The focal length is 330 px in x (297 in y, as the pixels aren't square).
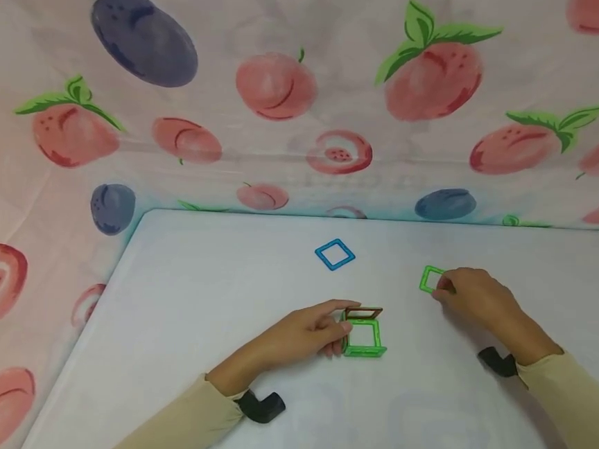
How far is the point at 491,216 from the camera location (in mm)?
608

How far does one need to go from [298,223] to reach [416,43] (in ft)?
1.297

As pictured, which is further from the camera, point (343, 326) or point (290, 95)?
point (343, 326)

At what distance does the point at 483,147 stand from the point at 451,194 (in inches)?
4.78

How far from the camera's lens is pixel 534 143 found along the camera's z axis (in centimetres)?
43.3

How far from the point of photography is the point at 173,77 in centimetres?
37.7

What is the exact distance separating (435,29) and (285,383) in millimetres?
501

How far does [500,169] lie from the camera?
48.5 cm

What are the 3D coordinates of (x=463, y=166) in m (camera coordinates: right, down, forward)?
(0.244, -0.096, 0.485)

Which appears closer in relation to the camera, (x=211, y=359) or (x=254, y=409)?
(x=254, y=409)

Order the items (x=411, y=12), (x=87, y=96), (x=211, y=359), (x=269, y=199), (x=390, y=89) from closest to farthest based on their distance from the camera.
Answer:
(x=411, y=12), (x=390, y=89), (x=87, y=96), (x=211, y=359), (x=269, y=199)

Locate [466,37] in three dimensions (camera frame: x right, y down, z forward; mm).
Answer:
(167, -208, 324)

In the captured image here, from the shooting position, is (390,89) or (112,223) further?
(112,223)

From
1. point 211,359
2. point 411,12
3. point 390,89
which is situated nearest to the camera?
point 411,12

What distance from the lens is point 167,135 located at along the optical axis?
47.6 cm

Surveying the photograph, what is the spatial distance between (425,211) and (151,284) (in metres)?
0.503

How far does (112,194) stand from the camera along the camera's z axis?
0.580 metres

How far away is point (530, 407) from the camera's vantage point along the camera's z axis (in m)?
0.442

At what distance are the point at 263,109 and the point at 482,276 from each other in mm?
400

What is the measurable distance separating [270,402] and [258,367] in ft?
0.200

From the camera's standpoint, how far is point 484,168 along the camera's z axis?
19.00 inches

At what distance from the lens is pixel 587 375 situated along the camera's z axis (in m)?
0.358

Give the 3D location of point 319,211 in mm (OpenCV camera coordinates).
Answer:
(39, -28, 637)
